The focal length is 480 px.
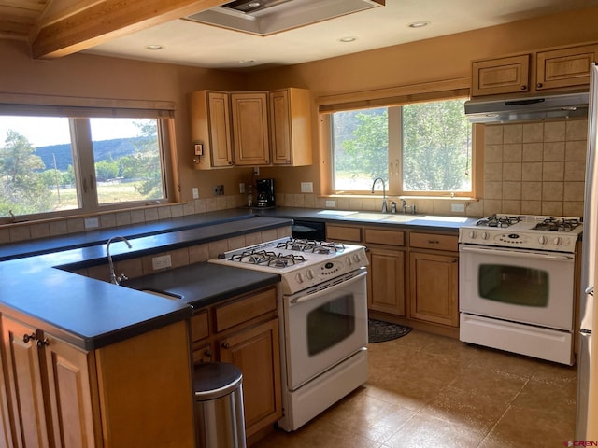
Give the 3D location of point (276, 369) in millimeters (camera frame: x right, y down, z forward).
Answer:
(-119, 758, 2520)

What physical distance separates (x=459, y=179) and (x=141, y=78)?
308cm

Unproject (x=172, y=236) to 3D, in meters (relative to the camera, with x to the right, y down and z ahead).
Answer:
(-0.78, 0.08, 2.97)

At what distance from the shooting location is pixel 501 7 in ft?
11.1

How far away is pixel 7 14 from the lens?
321cm

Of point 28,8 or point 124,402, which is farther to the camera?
point 28,8

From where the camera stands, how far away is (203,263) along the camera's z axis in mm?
2807

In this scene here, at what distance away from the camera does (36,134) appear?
3902mm

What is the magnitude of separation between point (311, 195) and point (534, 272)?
2570 mm

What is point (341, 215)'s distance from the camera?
457 cm

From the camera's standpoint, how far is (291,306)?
250 cm

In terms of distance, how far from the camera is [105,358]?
4.49 feet

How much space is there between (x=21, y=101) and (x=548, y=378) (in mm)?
4277

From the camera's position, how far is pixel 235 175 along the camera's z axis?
559 cm

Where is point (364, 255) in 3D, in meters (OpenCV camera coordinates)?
(0.41, 0.20, 3.01)

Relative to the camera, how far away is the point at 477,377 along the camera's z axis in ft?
10.4

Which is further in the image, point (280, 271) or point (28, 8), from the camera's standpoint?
point (28, 8)

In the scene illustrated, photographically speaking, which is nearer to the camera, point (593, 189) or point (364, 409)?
point (593, 189)

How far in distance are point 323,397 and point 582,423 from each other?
128 centimetres

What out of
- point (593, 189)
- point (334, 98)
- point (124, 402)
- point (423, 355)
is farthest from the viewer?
point (334, 98)

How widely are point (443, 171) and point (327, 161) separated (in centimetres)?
130

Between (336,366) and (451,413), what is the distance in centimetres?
70

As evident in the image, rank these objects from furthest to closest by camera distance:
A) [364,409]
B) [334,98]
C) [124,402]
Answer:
1. [334,98]
2. [364,409]
3. [124,402]
